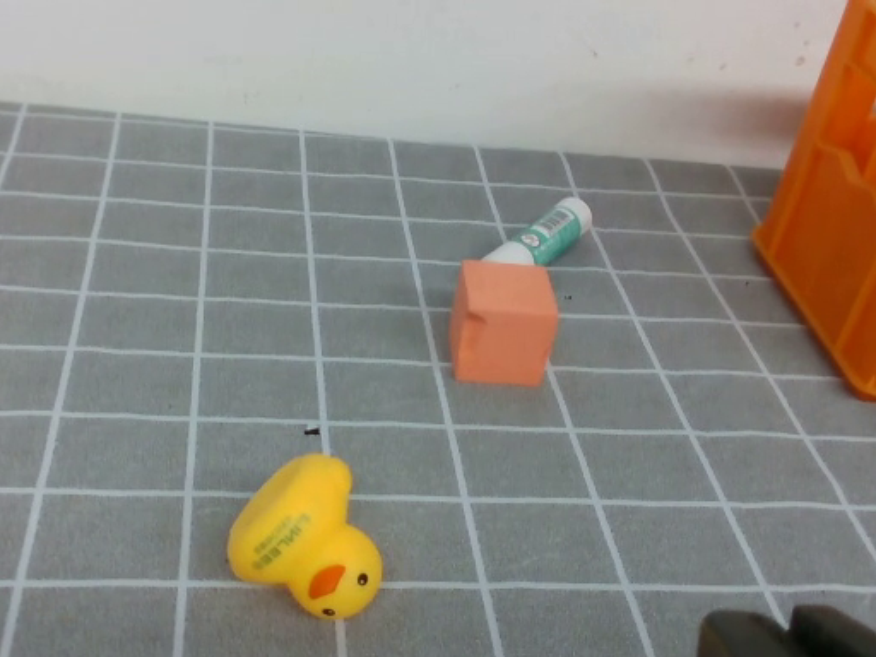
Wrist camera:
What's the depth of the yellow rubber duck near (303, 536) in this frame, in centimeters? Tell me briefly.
The depth of the yellow rubber duck near (303, 536) is 32 centimeters.

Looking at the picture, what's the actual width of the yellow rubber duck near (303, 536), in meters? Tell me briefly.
The physical width of the yellow rubber duck near (303, 536) comes out to 0.05 meters.

